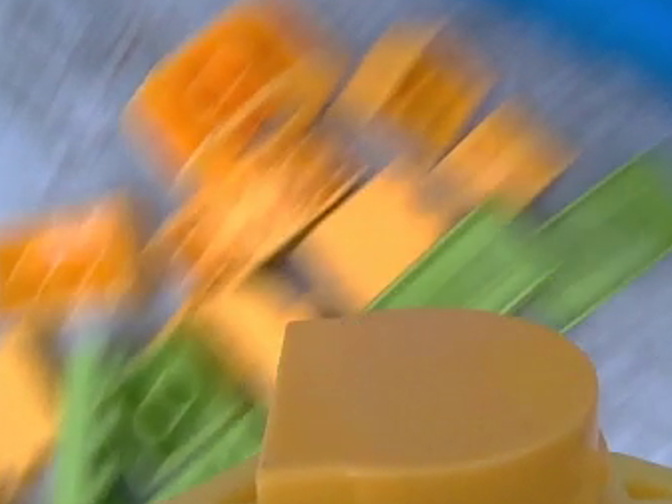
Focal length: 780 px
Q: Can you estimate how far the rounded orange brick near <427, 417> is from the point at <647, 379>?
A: 200 millimetres
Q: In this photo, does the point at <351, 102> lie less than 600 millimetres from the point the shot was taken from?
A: yes
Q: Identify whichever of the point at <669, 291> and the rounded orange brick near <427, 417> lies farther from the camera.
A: the point at <669, 291>
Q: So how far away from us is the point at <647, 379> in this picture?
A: 242 millimetres
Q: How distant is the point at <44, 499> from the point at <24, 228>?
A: 91 millimetres
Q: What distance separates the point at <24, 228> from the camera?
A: 275 millimetres
